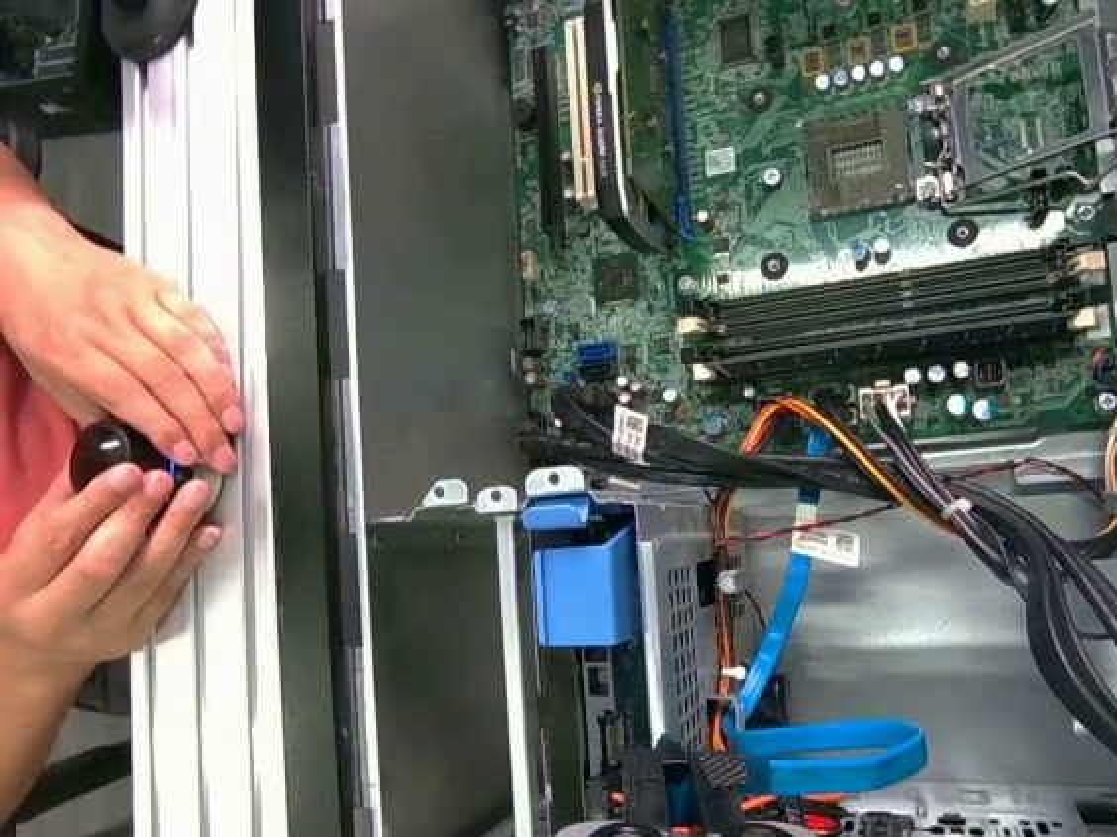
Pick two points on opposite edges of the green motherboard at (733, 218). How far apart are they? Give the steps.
Physical size: about 24.9 cm
Edges: (522, 225), (1106, 208)
Apparent size = sqrt((1106 - 522)^2 + (225 - 208)^2) = 584 px
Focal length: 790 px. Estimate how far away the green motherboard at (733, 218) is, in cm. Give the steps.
Distance = focal length * physical size / apparent size = 790 * 24.9 / 584 = 33.7 cm
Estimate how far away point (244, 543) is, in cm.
45.8
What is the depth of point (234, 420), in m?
0.456
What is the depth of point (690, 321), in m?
0.332
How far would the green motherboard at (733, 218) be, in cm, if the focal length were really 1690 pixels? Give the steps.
Distance = focal length * physical size / apparent size = 1690 * 24.9 / 584 = 72.1 cm
